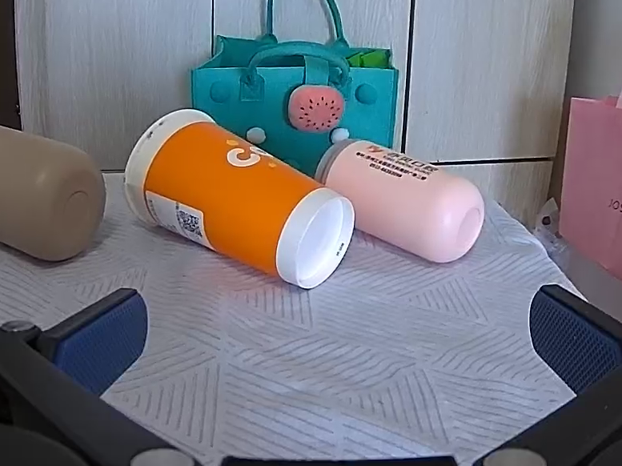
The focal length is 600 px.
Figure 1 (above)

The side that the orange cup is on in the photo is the left.
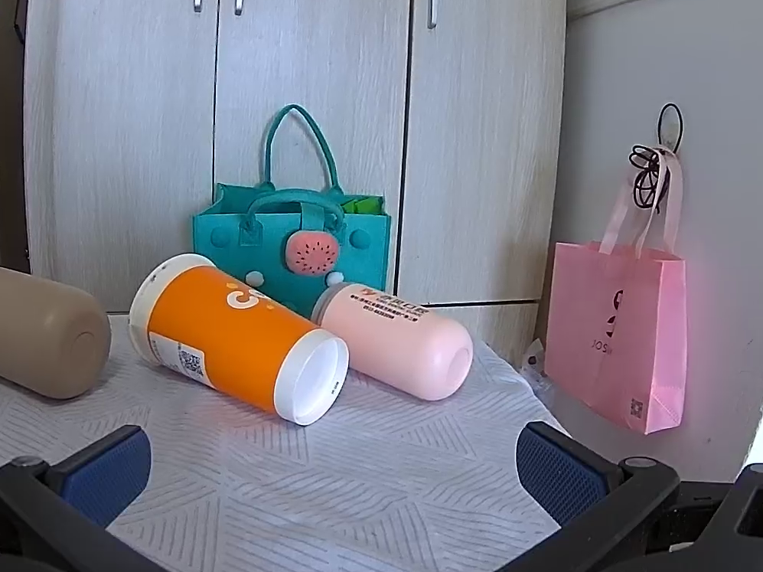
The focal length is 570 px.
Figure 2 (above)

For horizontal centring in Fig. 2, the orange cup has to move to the right.
